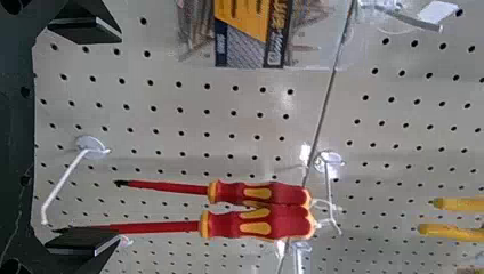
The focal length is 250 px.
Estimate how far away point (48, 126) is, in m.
0.28
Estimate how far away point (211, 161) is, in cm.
30.5
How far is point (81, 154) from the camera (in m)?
0.28
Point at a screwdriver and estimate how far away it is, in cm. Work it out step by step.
Location: (256, 195)
Edges: (212, 202), (213, 182)
Size in pixels = sqrt((213 - 212)^2 + (202 - 182)^2) = 20 px
True size: about 2.0 cm
Distance from the camera = focal length * true size / size in pixels = 250 * 2.0 / 20 = 25.0 cm
